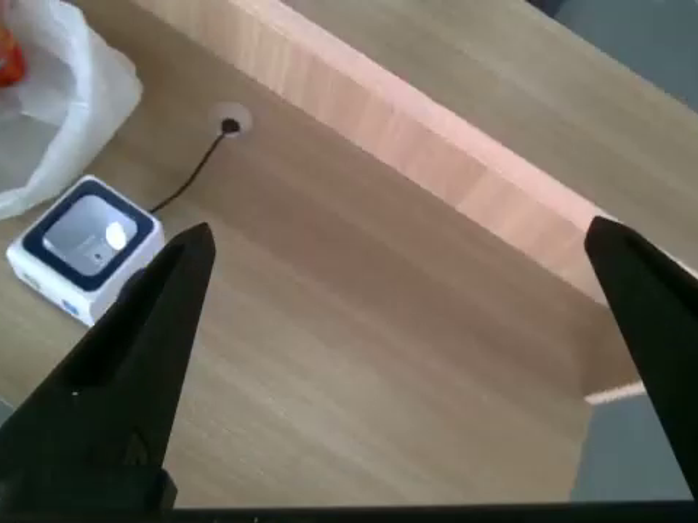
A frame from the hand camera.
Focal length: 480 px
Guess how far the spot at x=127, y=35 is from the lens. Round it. Its depth is about 65 centimetres.
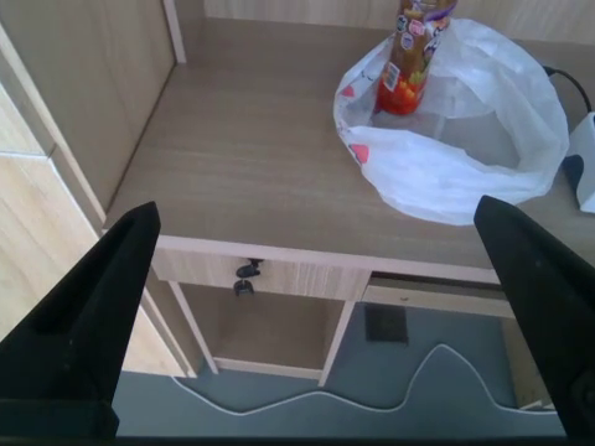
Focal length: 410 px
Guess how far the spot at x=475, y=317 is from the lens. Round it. Its depth is about 117 centimetres.
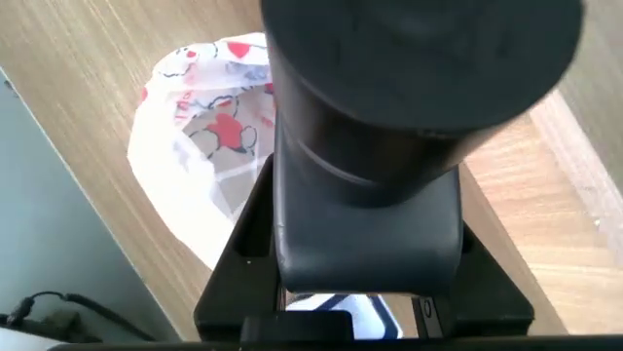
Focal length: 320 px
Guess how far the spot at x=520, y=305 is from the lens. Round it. Its depth is about 7 centimetres.
